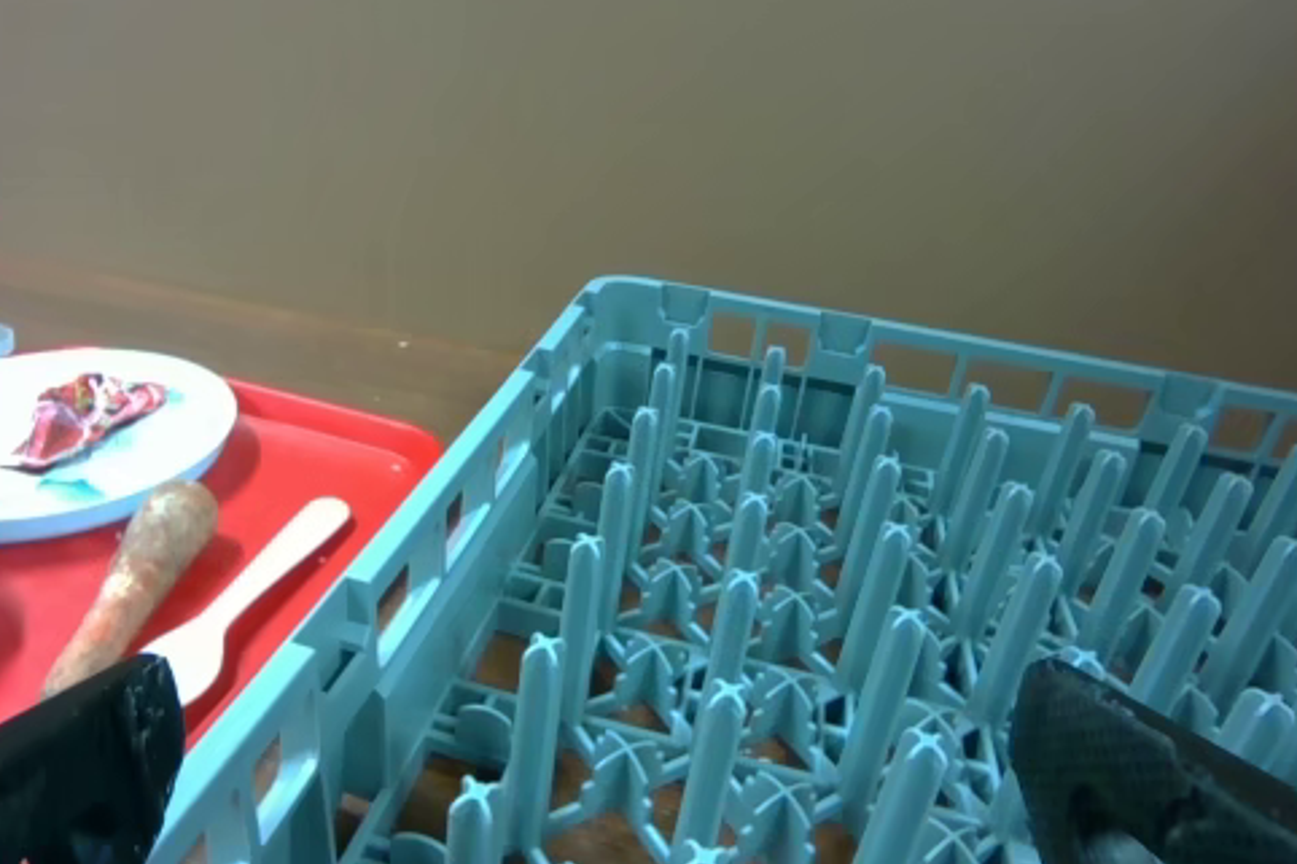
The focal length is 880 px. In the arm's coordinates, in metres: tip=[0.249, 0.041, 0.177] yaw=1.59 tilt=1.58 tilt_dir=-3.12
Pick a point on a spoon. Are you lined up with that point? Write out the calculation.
Spoon: at (189, 647)
Spot straight below the gripper: below the image
Offset right in the image ≈ -0.139 m
Offset up in the image ≈ 0.190 m
Image right, in the arm's axes = (cos(yaw), sin(yaw)) = (cos(1.59), sin(1.59)) = (-0.019, 1.000)
Image up, in the arm's axes = (-sin(yaw), cos(yaw)) = (-1.000, -0.019)
Move = offset right · image right + offset up · image up = -0.139 · (-0.019, 1.000) + 0.190 · (-1.000, -0.019) = (-0.187, -0.143) m
New position = tip + move = (0.249, 0.041) + (-0.187, -0.143) = (0.062, -0.102) m
Distance to move = √((-0.187)² + (-0.143)²) = 0.235 m
Lined up (within 0.02 m)? 0.235 ≥ 0.02, so no
